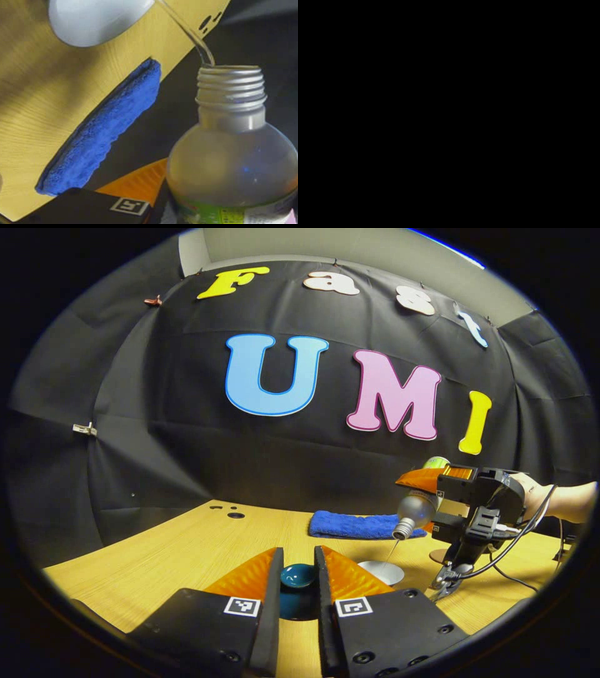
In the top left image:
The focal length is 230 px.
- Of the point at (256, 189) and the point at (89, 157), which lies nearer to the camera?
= point at (256, 189)
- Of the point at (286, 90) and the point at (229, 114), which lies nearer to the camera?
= point at (229, 114)
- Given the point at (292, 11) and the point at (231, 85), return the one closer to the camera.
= point at (231, 85)
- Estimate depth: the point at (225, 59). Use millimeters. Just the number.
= 562
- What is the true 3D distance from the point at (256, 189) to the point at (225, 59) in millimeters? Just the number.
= 558
